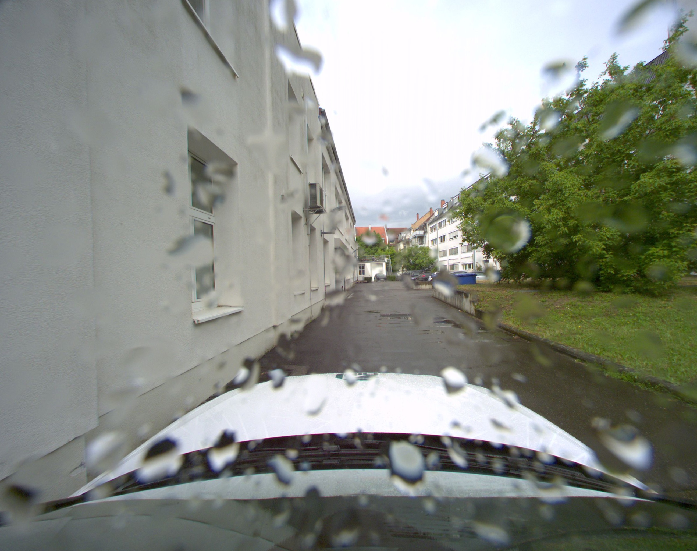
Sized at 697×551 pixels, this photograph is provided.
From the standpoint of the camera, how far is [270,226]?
5.49 meters

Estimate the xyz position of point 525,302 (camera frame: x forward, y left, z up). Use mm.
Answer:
(8393, -5525, -896)

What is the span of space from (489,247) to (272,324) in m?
10.7

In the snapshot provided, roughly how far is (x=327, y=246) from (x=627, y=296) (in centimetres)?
1158

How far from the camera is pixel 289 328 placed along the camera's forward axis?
625cm

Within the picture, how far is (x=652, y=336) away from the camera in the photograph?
502 centimetres

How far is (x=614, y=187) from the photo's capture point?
316 inches

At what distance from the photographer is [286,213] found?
6.23 m

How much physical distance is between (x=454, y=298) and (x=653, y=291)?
576 centimetres

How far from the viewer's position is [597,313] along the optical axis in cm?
667

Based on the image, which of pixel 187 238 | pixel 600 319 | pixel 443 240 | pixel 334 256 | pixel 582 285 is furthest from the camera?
pixel 443 240

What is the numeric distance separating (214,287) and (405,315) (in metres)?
7.16

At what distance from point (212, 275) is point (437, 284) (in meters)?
13.6

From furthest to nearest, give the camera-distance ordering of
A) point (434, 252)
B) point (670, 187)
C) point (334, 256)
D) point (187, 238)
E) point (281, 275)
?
point (434, 252) → point (334, 256) → point (670, 187) → point (281, 275) → point (187, 238)

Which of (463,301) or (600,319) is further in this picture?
(463,301)

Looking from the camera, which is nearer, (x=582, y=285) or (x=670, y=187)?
(x=670, y=187)

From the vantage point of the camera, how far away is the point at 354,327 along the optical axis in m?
7.77

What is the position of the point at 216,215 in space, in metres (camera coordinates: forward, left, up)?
(4.18, 2.19, 0.92)

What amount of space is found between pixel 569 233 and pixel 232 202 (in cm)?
895

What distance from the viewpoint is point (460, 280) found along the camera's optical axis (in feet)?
51.1

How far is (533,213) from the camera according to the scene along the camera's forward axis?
9482 millimetres

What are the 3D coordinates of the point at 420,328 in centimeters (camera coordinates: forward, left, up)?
(746, -192, -153)
